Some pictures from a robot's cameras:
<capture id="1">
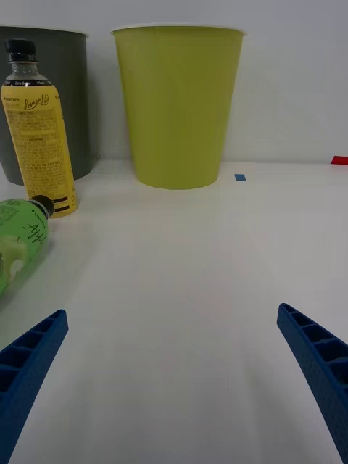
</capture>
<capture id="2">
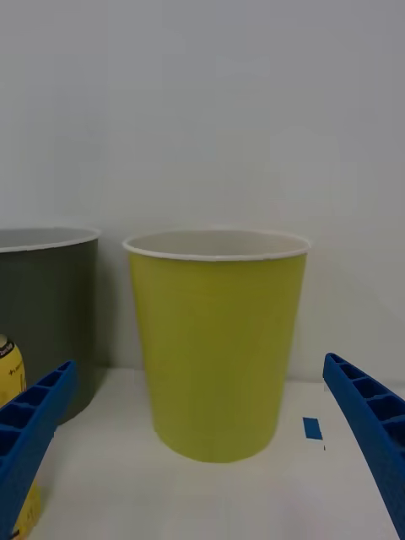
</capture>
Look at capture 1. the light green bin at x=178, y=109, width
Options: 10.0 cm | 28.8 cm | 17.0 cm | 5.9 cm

17.0 cm

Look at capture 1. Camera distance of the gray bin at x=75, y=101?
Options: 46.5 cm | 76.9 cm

46.5 cm

